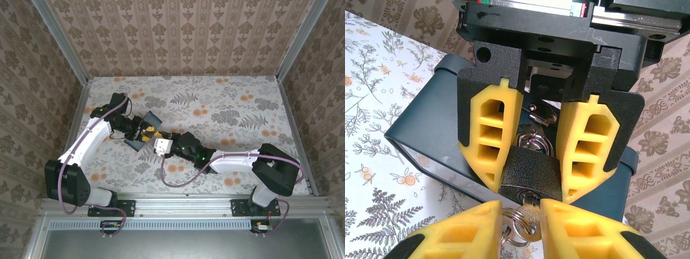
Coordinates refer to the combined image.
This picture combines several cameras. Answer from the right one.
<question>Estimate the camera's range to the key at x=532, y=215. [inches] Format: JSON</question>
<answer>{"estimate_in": 3.9}</answer>
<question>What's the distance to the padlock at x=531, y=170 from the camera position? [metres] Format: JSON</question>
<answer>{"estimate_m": 0.105}</answer>
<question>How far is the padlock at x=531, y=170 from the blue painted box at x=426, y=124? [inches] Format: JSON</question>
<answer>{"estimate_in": 2.9}</answer>
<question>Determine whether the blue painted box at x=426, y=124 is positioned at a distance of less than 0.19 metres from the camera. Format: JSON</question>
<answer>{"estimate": true}</answer>
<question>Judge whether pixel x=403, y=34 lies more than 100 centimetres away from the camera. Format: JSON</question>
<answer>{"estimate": false}</answer>
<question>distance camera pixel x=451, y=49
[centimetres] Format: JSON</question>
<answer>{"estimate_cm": 56.4}</answer>
